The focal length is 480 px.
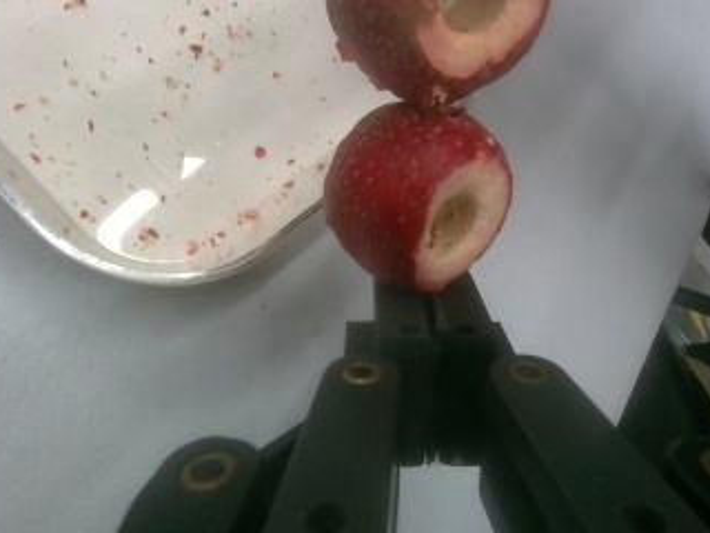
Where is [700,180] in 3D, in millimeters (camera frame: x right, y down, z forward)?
(185, -46, 250)

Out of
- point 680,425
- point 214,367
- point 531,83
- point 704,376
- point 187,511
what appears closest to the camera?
point 187,511

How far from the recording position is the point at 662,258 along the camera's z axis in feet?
0.699

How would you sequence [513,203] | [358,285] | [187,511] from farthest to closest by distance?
[513,203] > [358,285] > [187,511]

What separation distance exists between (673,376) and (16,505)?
377 mm

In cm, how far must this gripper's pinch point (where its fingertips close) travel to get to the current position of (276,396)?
4.1

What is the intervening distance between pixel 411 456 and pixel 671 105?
0.893 feet

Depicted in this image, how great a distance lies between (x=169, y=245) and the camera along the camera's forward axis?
0.374ft

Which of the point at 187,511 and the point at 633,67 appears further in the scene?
the point at 633,67

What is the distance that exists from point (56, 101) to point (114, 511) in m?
0.090

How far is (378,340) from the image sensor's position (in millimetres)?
80

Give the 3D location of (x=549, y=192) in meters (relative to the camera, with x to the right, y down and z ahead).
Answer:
(0.077, -0.029, 0.188)

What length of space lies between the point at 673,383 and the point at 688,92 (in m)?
0.195

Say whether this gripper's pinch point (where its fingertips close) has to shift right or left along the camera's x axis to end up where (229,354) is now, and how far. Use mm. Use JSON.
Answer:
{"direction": "left", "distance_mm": 43}

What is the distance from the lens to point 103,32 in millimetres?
120

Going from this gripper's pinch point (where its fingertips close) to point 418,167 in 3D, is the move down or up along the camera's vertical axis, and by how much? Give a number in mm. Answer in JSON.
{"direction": "up", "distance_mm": 23}

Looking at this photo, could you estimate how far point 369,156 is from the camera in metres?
0.079

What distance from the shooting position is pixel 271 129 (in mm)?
135

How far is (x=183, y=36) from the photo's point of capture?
0.425 feet

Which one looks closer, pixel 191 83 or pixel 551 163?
pixel 191 83

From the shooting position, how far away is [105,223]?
0.358 ft

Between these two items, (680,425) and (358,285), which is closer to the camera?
(358,285)

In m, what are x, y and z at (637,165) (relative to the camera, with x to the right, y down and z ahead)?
(0.135, -0.048, 0.225)

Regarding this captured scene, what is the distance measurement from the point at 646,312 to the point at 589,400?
0.534 ft

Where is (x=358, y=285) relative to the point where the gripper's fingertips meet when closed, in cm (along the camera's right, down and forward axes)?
(-1.2, -0.2, 2.4)

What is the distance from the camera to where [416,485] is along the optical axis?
0.130 metres

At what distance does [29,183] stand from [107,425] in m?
0.054
